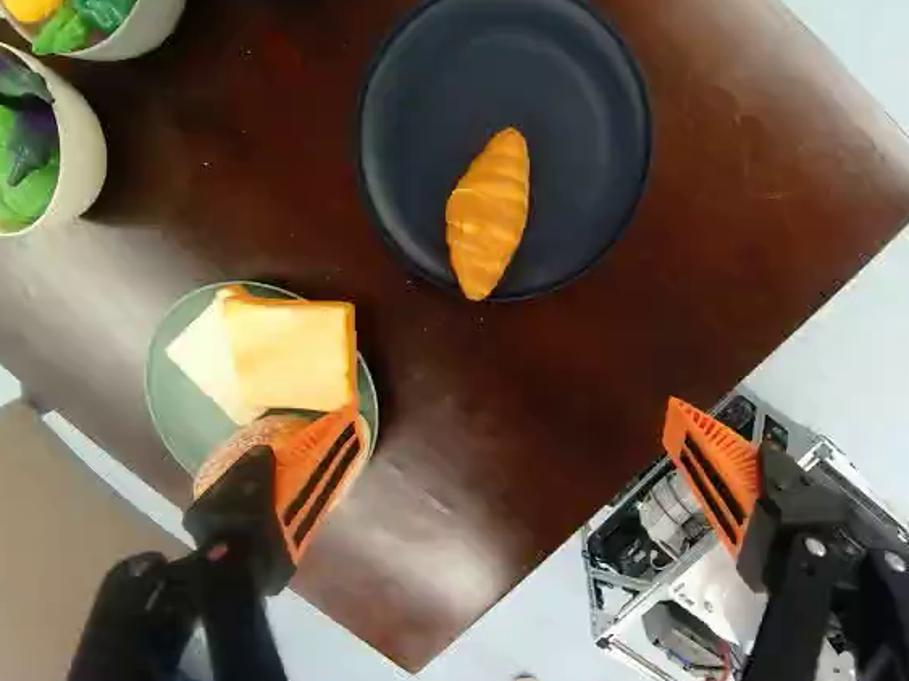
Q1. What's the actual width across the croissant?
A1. The true width of the croissant is 67 mm.

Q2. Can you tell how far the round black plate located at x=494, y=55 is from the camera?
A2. In this image, the depth of the round black plate located at x=494, y=55 is roughly 322 mm.

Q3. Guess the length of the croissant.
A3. The longest measurement of the croissant is around 126 mm.

